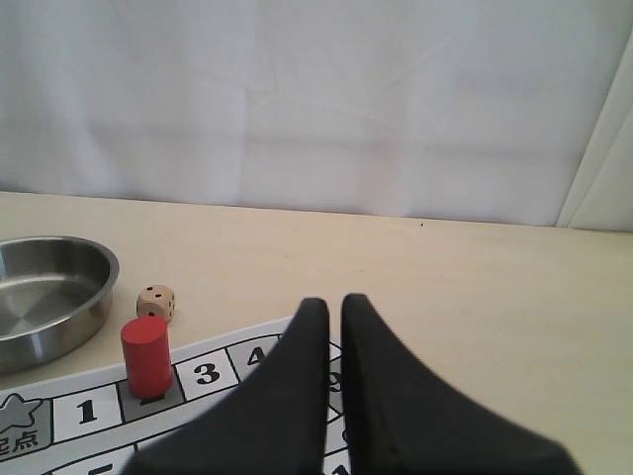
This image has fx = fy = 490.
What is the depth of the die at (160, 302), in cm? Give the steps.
True span ≈ 3.4 cm
Edge pixels: (138, 298), (174, 305)
Span in the image = √((174 − 138)² + (305 − 298)²) = 37 px
Distance = focal length × true span / span in the image = 490 × 3.4 / 37 = 45.0 cm
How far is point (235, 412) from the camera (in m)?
0.067
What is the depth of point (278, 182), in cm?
72.6
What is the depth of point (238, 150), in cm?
70.7
